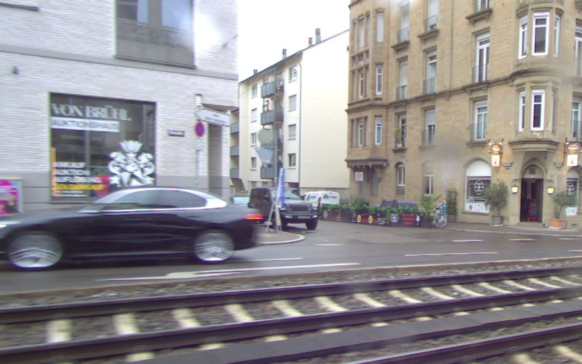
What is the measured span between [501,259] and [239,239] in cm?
547

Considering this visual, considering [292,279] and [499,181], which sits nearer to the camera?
[292,279]

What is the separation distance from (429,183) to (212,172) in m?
17.2

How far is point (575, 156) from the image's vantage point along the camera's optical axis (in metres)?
23.5

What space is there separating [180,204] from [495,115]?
64.6 feet

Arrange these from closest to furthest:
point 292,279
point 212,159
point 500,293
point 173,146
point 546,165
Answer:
point 500,293, point 292,279, point 173,146, point 212,159, point 546,165

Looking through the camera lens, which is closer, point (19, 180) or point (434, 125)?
point (19, 180)

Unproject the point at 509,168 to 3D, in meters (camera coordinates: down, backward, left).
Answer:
(-0.71, -23.46, -11.06)

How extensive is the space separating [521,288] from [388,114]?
86.5 ft

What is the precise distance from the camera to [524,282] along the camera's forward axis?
828 centimetres

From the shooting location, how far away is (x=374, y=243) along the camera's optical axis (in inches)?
542

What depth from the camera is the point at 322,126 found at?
156 ft

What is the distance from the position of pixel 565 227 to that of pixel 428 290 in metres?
17.7

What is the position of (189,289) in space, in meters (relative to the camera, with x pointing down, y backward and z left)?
(1.45, -6.93, 1.40)

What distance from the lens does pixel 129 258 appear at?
9995 mm

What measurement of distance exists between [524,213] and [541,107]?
19.1 feet

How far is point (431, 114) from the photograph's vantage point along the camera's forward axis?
2973 cm

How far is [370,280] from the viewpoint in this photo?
7474 mm

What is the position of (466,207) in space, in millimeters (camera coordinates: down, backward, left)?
(1367, -26255, -9858)

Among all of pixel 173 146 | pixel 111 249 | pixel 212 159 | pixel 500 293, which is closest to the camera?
pixel 500 293

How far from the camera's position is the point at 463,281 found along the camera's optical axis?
8.21 metres

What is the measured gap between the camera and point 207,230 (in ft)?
32.1

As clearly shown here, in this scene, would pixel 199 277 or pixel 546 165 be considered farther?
pixel 546 165
